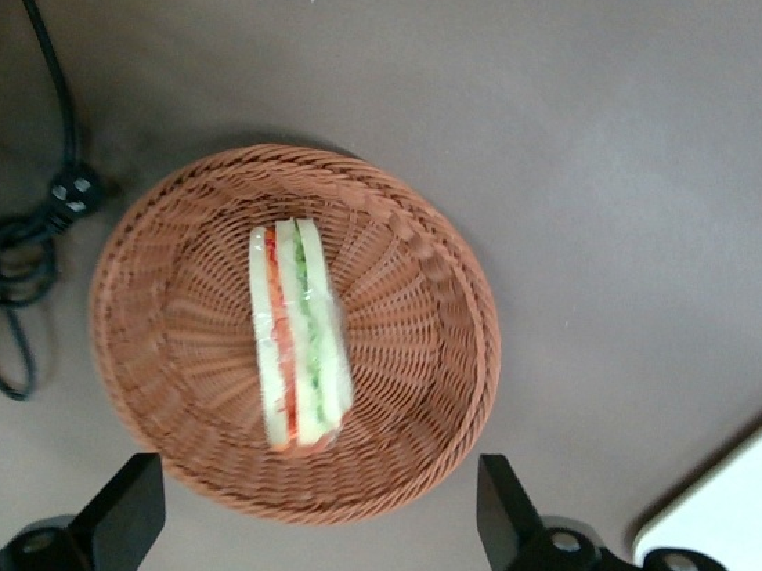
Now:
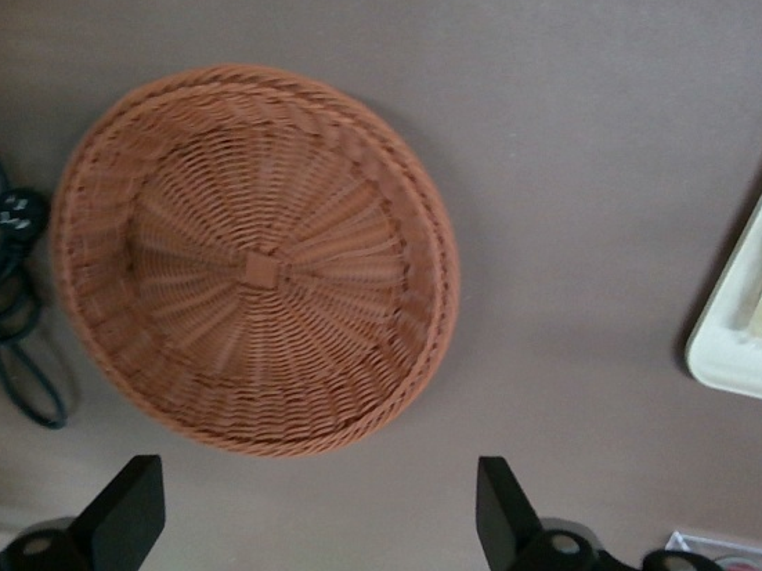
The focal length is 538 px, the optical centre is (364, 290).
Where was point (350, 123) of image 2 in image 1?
[453, 261]
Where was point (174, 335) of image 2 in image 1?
[184, 360]
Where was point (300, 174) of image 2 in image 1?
[374, 269]
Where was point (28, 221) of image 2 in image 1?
[83, 205]
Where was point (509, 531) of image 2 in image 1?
on the gripper
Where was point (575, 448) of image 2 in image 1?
out of view
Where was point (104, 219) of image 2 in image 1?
[167, 236]
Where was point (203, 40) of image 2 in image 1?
[335, 110]
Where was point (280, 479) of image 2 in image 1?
[224, 518]
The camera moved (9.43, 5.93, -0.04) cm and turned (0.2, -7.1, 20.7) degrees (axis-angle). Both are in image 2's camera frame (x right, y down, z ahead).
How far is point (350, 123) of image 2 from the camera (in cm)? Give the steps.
Match in image 1: (453, 261)
Lens distortion: small
With the camera's turn undone = (453, 261) rotated by (-0.2, 7.1, -20.7) degrees = (505, 220)
Shift in x = 505 − 350 = 155 px
Pixels from centre = 505 − 364 = 141 px
Depth = (focal length × move right − pixels from centre × move ahead) ÷ shift = (538 × 9.43 − 141 × (-0.04)) ÷ 155 = (5073.34 − (-5.64)) ÷ 155 = 5078.98 ÷ 155 = 32.8 cm
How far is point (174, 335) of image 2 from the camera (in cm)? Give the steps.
Match in image 1: (184, 360)
Lens distortion: small
With the camera's turn undone = (184, 360) rotated by (-0.2, 7.1, -20.7) degrees = (289, 406)
Shift in x = 289 − 174 = 115 px
Pixels from centre = 289 − 364 = -75 px
Depth = (focal length × move right − pixels from centre × move ahead) ÷ shift = (538 × 9.43 − (-75) × (-0.04)) ÷ 115 = (5073.34 − 3) ÷ 115 = 5070.34 ÷ 115 = 44.1 cm
